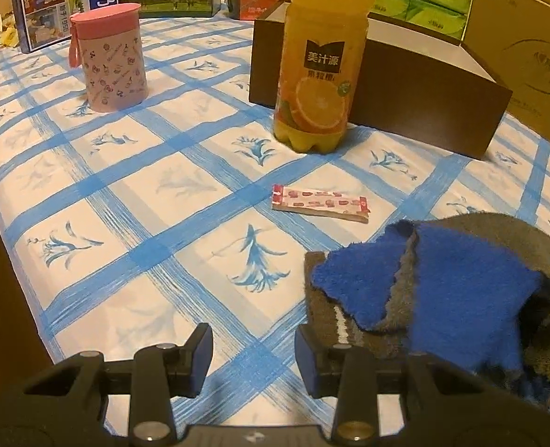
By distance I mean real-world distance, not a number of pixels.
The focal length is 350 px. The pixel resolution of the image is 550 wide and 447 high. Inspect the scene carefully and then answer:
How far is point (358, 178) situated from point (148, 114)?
0.266 m

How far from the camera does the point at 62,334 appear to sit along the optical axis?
20.0 centimetres

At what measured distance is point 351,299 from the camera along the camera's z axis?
223mm

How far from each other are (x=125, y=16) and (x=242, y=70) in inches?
8.94

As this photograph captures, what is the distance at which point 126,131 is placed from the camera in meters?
0.376

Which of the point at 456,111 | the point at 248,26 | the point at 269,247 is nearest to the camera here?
the point at 269,247

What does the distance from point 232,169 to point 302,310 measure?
6.54 inches

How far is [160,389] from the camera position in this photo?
0.070 metres

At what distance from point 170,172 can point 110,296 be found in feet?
0.479

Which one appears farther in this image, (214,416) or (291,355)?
(291,355)

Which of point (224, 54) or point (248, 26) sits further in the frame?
point (248, 26)

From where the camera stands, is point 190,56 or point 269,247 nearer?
point 269,247

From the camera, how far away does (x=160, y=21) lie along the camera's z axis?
778 millimetres

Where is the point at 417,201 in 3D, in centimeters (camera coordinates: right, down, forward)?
(14.8, -2.4, 34.2)

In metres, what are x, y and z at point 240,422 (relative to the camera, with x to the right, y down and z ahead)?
(-0.019, 0.116, 0.179)

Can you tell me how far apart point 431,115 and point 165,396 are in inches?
17.53

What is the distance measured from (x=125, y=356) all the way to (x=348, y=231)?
0.206 metres

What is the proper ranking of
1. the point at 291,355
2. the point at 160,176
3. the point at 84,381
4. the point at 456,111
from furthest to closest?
the point at 456,111, the point at 160,176, the point at 291,355, the point at 84,381

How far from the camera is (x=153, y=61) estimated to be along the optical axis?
0.544 metres

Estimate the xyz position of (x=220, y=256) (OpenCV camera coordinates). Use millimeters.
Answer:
(-41, 25, 264)

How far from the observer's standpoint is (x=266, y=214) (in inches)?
11.94

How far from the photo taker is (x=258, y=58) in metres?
0.400

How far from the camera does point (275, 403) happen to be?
0.190 meters
